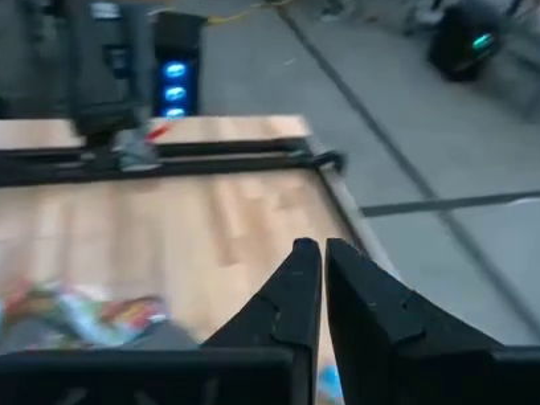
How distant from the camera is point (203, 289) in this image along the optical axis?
58.8 cm

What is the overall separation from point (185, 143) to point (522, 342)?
1544 millimetres

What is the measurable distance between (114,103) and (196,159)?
0.184 m

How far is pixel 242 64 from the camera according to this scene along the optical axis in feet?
10.125

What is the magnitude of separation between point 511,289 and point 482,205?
56.2cm

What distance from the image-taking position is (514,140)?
112.18 inches

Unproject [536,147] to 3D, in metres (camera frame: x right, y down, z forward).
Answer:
(1.821, -0.374, 2.832)

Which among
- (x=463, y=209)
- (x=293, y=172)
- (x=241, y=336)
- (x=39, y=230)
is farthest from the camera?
(x=463, y=209)

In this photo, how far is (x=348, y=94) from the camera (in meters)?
2.987

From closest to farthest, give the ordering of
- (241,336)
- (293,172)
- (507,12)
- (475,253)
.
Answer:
(241,336) → (293,172) → (475,253) → (507,12)

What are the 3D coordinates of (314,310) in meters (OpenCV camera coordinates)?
(0.007, 0.017, 0.070)

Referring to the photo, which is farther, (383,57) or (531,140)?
(383,57)

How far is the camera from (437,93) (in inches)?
127.40

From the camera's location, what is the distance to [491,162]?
259.8 cm

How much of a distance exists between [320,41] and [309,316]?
389.3 centimetres

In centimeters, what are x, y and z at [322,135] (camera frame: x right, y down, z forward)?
(31.0, -39.5, 252.5)

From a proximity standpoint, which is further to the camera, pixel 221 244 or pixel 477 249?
pixel 477 249

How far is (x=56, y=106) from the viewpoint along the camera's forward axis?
6.951 ft

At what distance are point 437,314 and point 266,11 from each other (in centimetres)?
438.5

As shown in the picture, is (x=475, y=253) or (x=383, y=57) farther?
(x=383, y=57)

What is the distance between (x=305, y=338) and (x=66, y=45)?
0.670 m

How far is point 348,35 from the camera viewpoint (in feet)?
12.759

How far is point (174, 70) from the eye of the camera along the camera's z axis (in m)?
2.018
